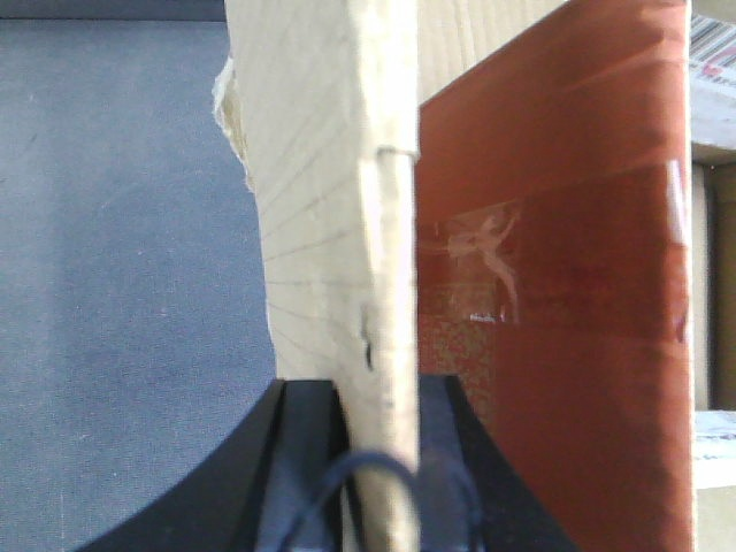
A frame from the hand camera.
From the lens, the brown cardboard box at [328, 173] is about 0.098 m away.
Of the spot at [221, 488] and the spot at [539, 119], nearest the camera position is the spot at [221, 488].
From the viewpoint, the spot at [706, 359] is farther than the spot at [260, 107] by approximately 0.139 m.
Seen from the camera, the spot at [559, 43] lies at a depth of 0.140 m.
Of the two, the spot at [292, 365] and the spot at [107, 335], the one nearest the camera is the spot at [292, 365].
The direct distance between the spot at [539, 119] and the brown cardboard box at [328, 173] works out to 0.078 m.
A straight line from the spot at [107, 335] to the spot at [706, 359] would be 0.466 m long.
